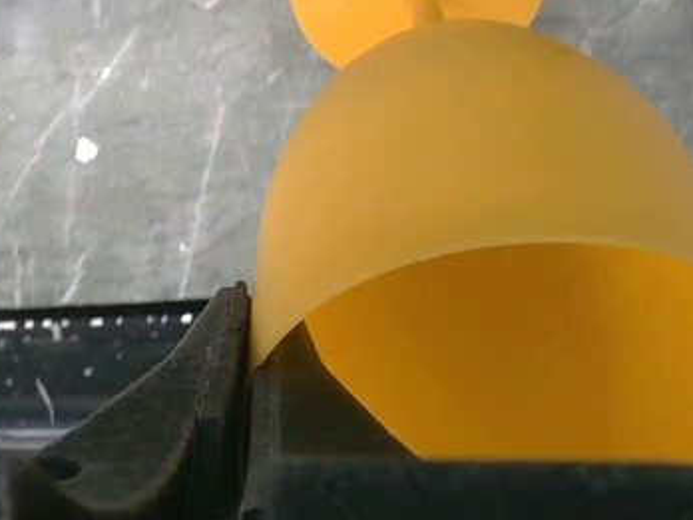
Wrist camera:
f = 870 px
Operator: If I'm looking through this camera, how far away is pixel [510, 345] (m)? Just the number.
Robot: 0.158
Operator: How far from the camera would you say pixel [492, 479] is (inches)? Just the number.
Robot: 1.4
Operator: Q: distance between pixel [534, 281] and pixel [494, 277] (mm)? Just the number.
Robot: 7
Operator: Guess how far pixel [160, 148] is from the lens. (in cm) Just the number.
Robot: 32.1
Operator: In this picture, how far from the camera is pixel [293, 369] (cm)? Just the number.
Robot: 10.4
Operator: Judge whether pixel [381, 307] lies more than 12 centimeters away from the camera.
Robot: Yes
